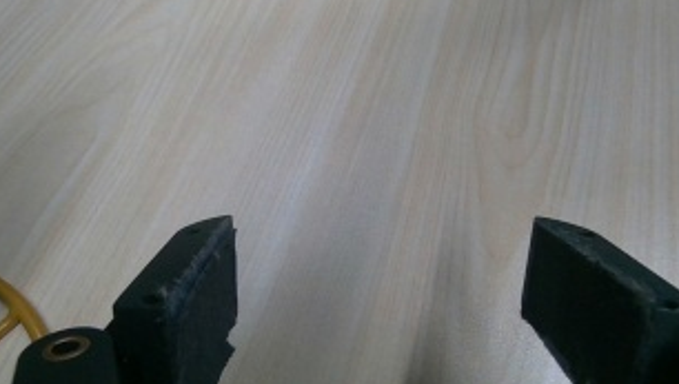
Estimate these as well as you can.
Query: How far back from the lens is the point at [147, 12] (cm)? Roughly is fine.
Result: Somewhere near 24 cm.
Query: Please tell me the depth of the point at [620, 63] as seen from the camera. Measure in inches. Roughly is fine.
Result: Looks like 8 in.
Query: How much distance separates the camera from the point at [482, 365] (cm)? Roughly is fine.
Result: About 13 cm.
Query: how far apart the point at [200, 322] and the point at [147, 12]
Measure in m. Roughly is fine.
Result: 0.21 m or so.
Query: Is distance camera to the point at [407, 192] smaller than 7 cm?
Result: no
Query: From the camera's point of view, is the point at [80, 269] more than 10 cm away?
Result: yes
